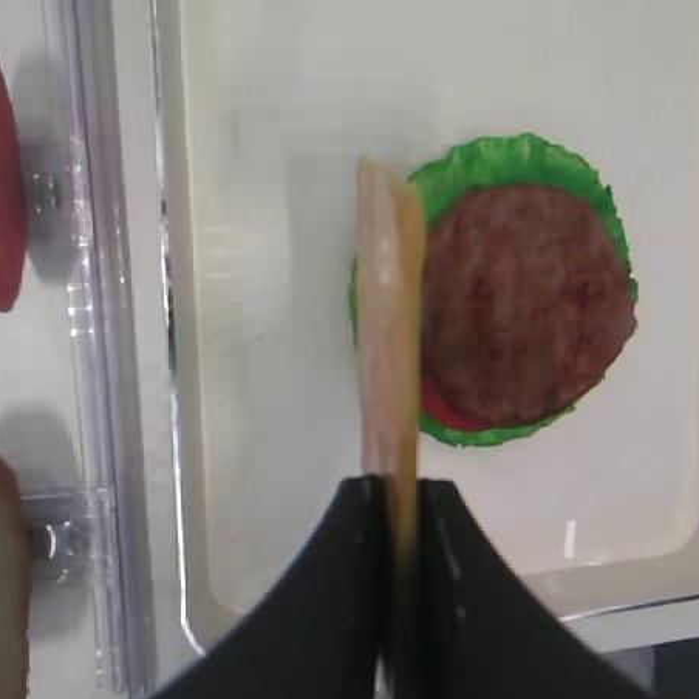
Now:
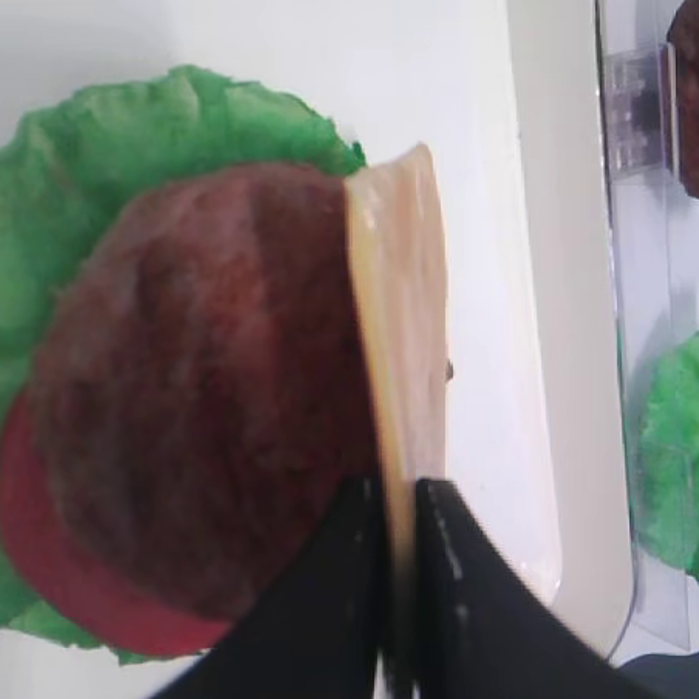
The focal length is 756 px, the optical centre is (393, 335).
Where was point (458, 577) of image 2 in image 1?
on the gripper
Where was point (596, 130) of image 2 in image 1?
out of view
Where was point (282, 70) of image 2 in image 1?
[574, 143]
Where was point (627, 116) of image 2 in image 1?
out of view
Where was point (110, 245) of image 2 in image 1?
[480, 207]
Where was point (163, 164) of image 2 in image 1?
[505, 179]
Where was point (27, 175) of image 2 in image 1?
[446, 173]
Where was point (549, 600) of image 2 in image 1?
[683, 541]
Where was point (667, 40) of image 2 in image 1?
out of view
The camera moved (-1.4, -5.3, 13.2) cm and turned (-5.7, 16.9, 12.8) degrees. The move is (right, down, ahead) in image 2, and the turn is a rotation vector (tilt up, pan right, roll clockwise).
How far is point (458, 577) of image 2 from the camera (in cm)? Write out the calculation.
Same point in image 1: it moves with the camera, so can't triangulate
Depth by eye ≈ 8.6 cm
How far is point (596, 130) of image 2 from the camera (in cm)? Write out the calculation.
Same point in image 1: out of view, so can't triangulate
Depth by eye ≈ 21.3 cm
